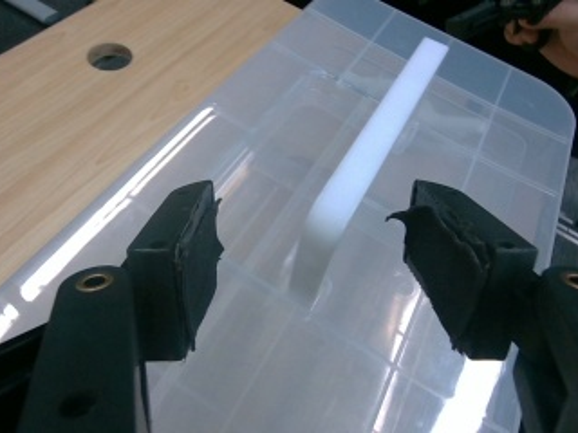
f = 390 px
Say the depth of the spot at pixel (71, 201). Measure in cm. 34.7 centimetres.
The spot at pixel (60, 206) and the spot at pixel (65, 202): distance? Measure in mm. 5 millimetres.
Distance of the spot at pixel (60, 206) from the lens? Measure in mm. 343 millimetres.
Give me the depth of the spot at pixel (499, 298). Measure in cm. 8.0 centimetres.
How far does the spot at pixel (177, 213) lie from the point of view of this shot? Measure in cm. 9.2 centimetres.
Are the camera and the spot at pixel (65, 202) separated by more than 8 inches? Yes.
